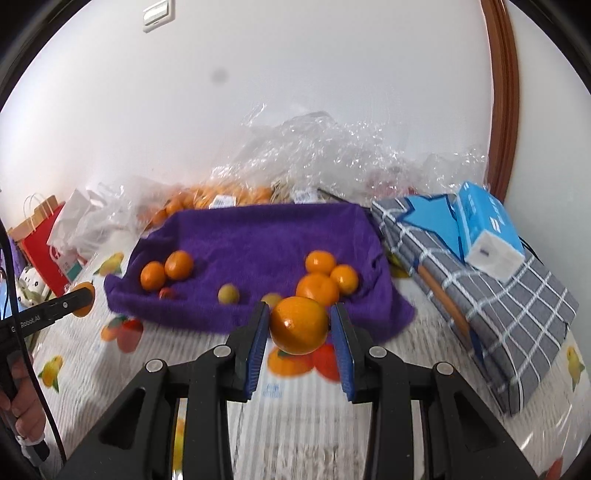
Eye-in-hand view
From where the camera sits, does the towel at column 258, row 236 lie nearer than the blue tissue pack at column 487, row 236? no
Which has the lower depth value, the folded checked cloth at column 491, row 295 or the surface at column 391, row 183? the folded checked cloth at column 491, row 295
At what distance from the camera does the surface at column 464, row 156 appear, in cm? 38.4 cm
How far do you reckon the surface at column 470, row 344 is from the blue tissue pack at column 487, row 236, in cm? 12.7 cm
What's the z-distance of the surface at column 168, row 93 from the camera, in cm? 35.9 cm
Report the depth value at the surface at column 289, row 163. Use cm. 41.9 cm
